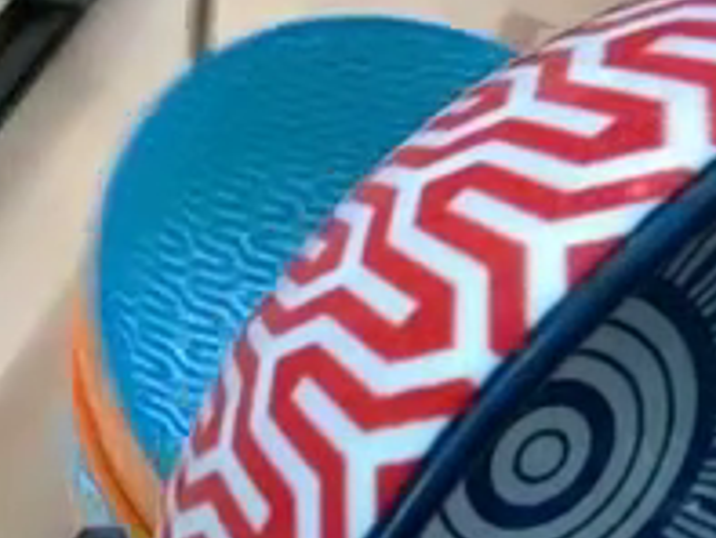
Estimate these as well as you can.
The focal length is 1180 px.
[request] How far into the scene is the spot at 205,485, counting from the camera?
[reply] Around 8.7cm
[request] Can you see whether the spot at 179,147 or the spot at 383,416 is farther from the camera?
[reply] The spot at 179,147
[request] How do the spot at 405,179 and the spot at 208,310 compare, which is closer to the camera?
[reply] The spot at 405,179
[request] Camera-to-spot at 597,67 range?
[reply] Around 8.8cm
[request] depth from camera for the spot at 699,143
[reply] Around 7.7cm
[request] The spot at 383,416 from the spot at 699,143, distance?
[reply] Around 2.4cm
